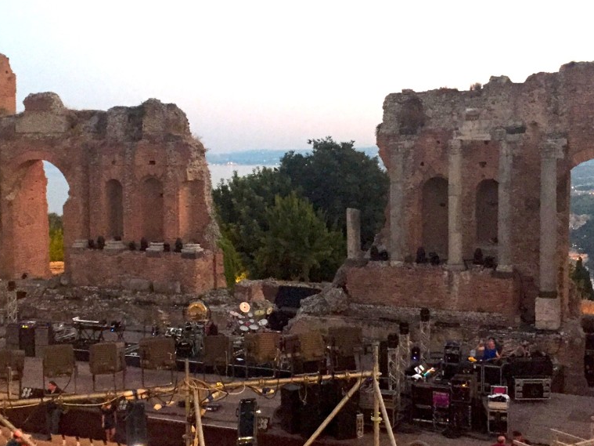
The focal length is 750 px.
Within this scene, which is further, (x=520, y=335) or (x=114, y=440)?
(x=520, y=335)

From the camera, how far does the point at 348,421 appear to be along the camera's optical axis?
556 inches

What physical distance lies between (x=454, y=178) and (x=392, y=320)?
166 inches

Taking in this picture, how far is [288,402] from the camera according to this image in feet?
46.4

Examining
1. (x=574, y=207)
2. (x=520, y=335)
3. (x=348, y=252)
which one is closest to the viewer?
(x=520, y=335)

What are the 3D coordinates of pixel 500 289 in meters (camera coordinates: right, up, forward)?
(5.28, -1.73, 19.71)

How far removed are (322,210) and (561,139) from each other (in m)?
25.1

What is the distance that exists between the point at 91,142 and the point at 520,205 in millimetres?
14149

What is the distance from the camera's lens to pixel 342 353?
16055 mm

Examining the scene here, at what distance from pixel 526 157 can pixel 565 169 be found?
1052 mm

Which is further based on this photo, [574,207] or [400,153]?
[574,207]

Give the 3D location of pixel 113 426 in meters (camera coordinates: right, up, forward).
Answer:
(-3.68, -4.07, 15.06)

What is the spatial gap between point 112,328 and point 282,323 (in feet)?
15.8

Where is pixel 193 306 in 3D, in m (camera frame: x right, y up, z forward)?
(-3.01, -2.44, 21.84)

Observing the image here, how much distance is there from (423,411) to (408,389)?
979mm

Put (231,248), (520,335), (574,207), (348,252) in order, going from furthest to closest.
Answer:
(574,207), (231,248), (348,252), (520,335)

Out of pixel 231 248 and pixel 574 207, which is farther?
pixel 574 207

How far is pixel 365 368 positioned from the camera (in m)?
18.2

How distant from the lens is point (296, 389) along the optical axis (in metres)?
14.0

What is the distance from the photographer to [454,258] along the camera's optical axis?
20.4 m

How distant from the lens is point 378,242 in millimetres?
22468

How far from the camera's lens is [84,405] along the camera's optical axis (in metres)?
10.3

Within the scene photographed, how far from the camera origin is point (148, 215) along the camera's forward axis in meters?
25.3
